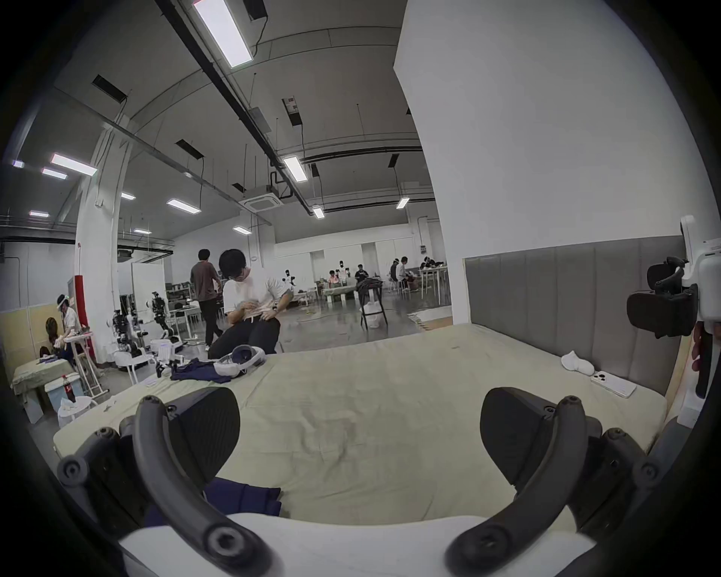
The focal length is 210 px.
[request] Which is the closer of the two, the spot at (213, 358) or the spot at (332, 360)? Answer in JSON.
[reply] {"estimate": "spot at (332, 360)"}
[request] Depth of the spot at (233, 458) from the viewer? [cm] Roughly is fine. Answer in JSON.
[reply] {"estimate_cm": 34}
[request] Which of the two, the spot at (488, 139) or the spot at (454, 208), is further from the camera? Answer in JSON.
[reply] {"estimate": "spot at (454, 208)"}
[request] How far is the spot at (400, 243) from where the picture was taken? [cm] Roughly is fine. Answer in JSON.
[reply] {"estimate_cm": 778}
